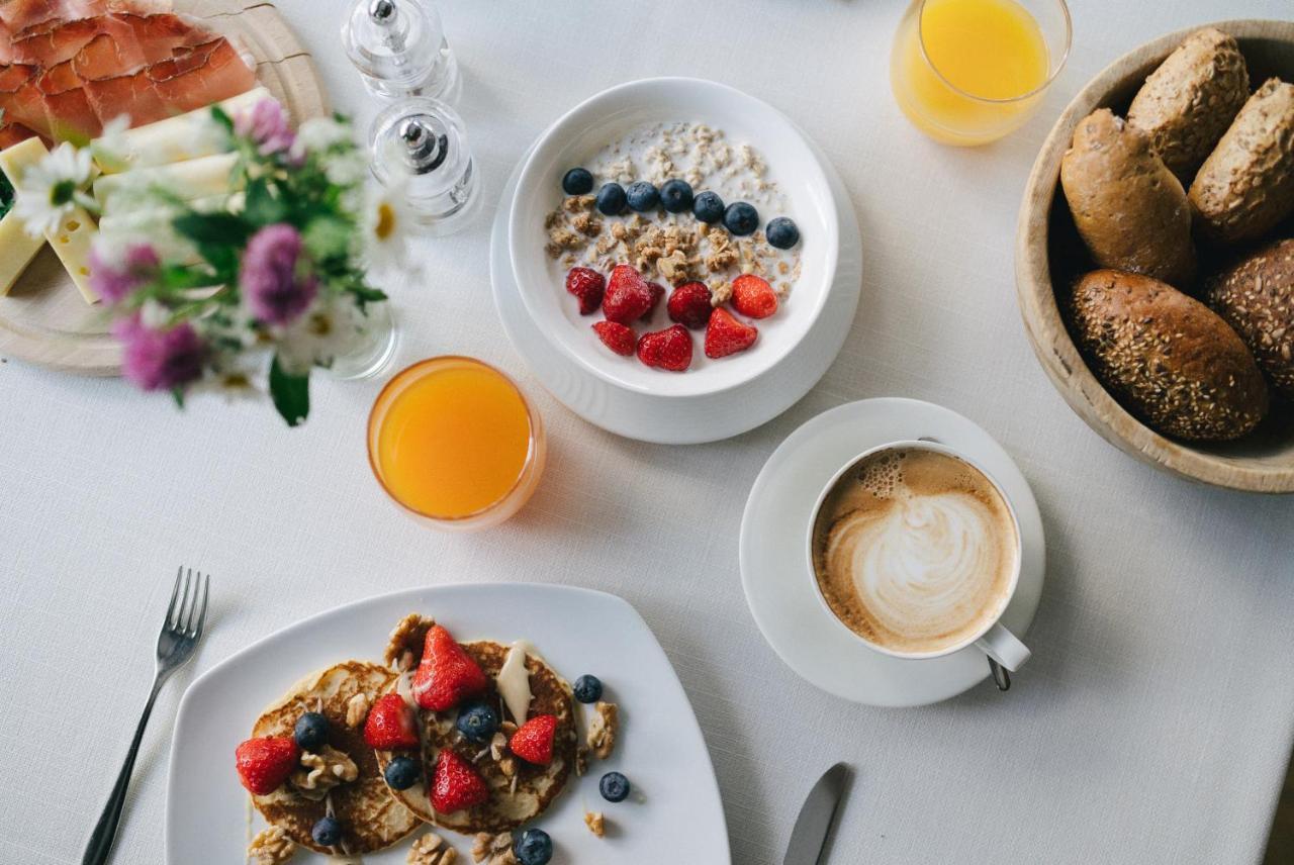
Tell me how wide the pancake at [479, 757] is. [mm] Roughly 93 mm.
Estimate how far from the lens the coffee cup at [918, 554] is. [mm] Looks like 584 mm.
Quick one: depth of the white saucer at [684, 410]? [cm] It's roughly 61.9 cm from the lens.
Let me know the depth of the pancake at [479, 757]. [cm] It's 60.9 cm away.
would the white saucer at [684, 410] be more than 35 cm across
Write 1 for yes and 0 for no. 0
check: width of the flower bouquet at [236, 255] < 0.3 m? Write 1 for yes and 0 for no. 1
